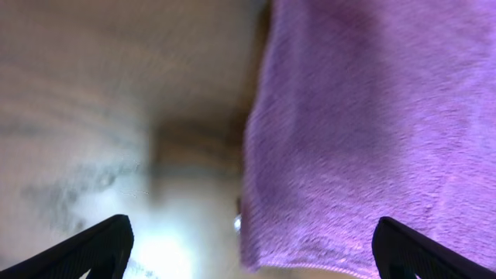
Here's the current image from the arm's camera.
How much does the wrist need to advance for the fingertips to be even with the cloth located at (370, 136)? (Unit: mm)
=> 64 mm
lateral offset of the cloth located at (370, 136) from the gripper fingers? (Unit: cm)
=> 7.2 cm to the right
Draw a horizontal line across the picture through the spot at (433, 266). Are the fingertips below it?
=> no
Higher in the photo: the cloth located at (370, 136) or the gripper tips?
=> the cloth located at (370, 136)
